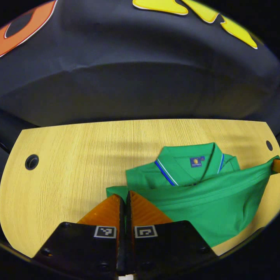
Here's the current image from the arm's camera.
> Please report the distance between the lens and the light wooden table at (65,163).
23.8 cm
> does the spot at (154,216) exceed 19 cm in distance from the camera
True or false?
False
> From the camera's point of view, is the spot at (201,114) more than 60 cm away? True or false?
False
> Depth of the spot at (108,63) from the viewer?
17.0 cm
